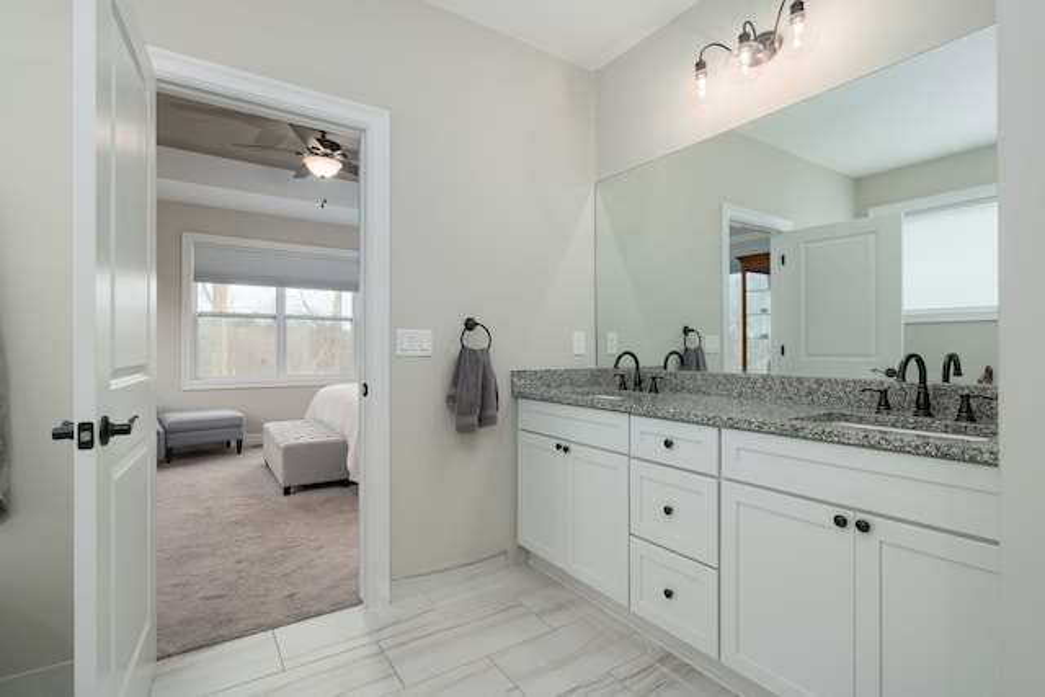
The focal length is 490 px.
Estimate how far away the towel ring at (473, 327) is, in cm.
231.6
